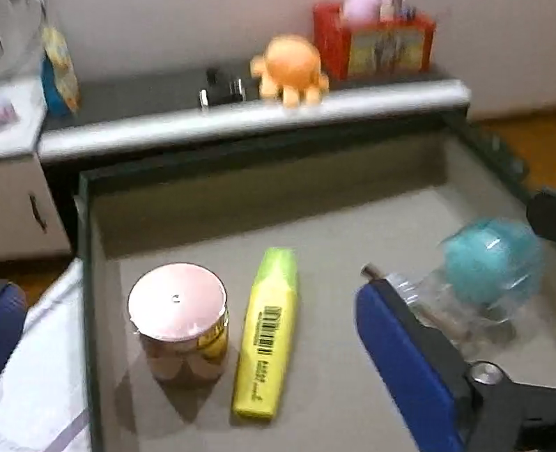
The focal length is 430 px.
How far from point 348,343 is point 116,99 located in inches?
39.34

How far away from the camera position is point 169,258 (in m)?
0.275

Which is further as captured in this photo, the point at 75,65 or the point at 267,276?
the point at 75,65

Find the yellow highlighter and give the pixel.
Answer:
[265, 346]

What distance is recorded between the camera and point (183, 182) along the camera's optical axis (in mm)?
269

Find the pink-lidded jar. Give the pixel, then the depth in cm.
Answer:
(180, 332), 18.0 cm

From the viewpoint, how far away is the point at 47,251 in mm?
1048

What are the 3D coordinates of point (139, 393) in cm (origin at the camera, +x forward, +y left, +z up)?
(20.7, 6.9, -9.1)

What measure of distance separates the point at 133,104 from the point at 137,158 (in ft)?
0.588

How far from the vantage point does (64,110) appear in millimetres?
967

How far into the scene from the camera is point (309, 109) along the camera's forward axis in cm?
100.3

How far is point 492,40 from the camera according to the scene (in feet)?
4.765

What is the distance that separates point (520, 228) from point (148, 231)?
24.0cm

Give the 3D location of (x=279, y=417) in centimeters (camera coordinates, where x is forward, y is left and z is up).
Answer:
(20.4, -0.5, -9.8)

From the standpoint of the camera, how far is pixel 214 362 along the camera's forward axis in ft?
0.668

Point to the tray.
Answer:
[96, 262]

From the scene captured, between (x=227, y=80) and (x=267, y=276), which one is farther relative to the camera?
(x=227, y=80)

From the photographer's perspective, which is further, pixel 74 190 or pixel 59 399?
pixel 74 190

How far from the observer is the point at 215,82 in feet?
3.477

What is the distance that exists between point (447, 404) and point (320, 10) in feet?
4.091
